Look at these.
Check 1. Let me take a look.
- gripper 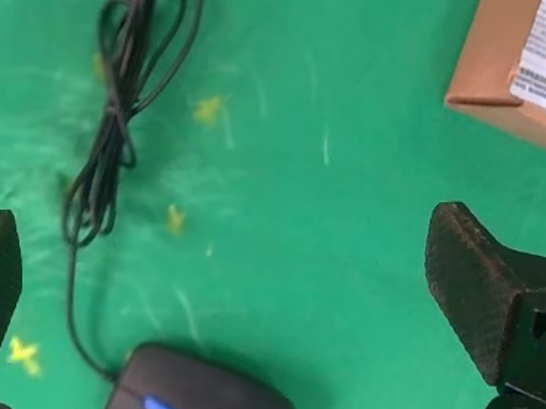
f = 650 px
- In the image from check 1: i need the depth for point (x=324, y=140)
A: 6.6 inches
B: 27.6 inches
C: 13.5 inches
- C
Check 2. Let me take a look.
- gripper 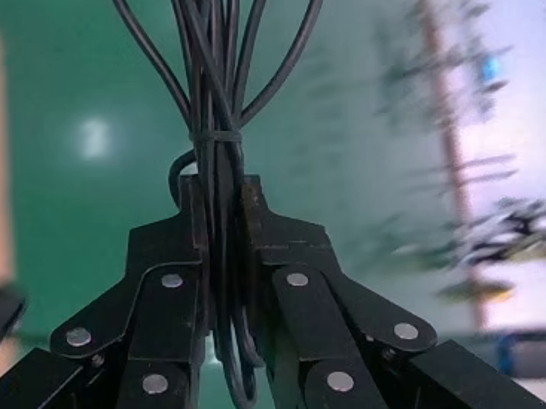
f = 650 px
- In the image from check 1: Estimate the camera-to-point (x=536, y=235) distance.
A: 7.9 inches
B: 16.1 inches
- B
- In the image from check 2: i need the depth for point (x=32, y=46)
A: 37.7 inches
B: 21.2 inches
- B
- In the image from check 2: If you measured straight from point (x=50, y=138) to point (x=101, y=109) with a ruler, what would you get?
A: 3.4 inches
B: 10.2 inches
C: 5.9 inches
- A
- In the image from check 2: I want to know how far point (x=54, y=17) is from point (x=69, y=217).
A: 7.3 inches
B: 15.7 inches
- A
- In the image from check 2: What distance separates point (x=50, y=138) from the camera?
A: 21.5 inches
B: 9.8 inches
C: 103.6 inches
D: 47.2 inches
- A
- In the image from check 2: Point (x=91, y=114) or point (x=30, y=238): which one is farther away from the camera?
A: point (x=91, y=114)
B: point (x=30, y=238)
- A
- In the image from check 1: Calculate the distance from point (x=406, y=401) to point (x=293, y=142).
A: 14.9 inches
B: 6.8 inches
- B
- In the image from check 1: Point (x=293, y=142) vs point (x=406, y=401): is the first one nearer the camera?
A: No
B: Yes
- B
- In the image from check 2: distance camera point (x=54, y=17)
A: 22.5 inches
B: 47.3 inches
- A
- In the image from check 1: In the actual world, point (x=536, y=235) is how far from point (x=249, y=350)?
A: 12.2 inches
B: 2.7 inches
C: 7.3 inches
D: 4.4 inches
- C
